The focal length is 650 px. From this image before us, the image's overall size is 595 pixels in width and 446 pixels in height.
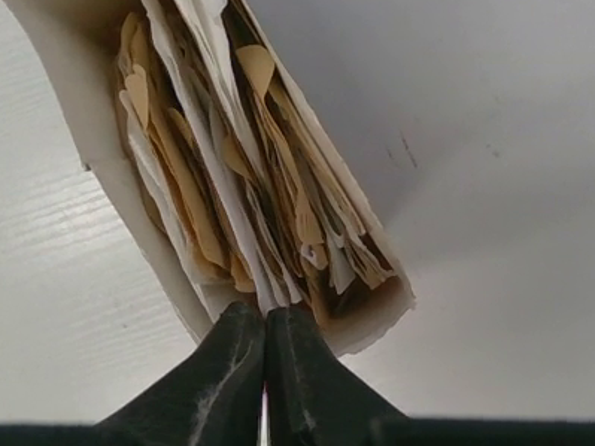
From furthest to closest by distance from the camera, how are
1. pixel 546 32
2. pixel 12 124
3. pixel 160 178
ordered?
pixel 12 124, pixel 546 32, pixel 160 178

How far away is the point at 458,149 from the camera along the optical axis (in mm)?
285

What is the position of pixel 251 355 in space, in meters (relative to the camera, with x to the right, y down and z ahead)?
(-0.008, 0.023, 0.110)

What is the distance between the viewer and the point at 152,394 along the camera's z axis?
3.58 inches

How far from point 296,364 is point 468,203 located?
0.200 meters

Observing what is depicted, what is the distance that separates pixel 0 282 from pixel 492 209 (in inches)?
9.44

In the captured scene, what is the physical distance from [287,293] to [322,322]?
0.013 metres

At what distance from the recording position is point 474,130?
0.283 metres

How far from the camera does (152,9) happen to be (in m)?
0.180

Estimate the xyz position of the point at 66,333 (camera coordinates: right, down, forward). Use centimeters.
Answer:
(-11.6, 5.5, 31.6)

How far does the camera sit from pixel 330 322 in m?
0.176

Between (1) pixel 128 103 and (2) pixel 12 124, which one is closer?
(1) pixel 128 103

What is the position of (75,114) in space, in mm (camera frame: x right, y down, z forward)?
(-57, -28, 164)

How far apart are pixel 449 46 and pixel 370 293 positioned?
0.146m

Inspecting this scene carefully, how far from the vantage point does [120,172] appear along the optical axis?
170mm

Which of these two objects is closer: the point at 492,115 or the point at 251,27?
the point at 251,27

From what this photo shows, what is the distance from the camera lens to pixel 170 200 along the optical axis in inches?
6.47

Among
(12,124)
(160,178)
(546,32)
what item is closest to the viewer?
(160,178)

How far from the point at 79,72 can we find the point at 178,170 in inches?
1.70

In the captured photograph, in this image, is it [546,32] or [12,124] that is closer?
[546,32]

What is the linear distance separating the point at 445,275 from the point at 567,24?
0.387 ft

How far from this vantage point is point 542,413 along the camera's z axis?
294 millimetres

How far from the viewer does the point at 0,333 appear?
320mm
